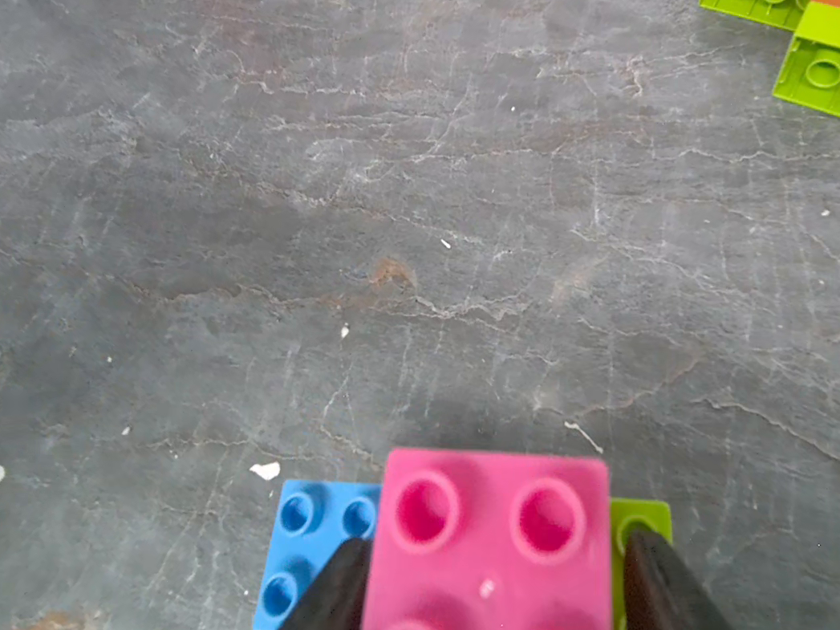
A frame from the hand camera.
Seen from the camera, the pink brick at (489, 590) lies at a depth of 2.7 inches.
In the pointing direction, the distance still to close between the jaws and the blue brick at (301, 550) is 0.8 inches.
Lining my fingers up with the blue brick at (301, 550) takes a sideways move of 1.9 inches left.
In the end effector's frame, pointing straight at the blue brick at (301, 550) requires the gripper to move down.
